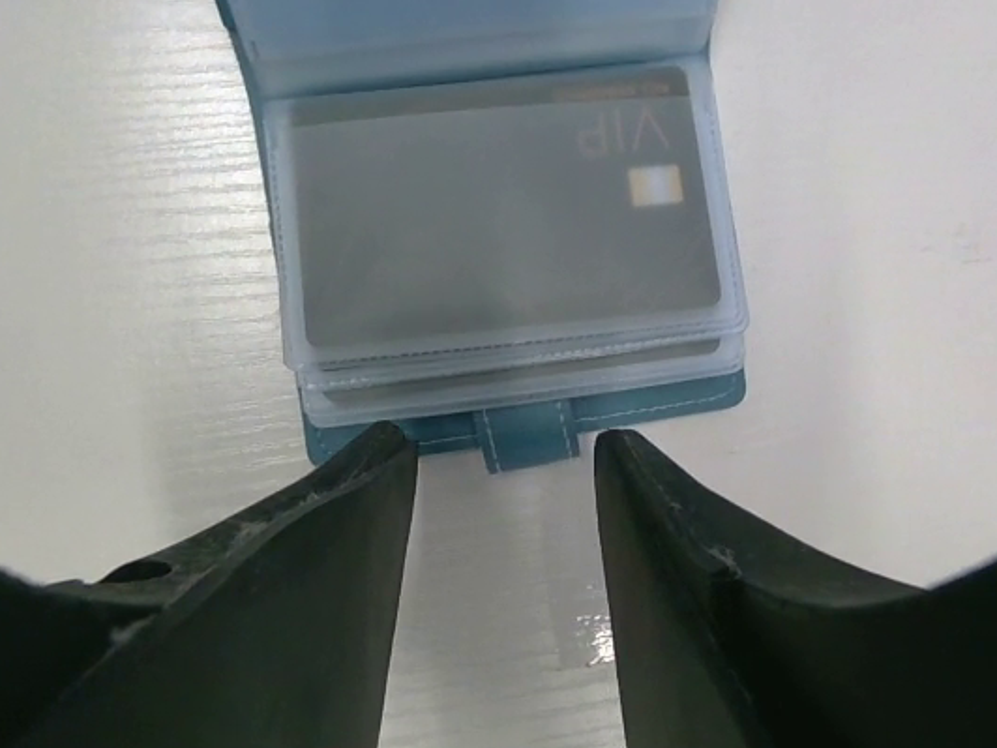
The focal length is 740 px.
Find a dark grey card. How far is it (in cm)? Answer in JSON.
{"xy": [508, 205], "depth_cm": 14.8}
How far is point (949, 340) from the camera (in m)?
0.18
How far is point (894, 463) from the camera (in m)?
0.18
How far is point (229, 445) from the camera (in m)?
0.17
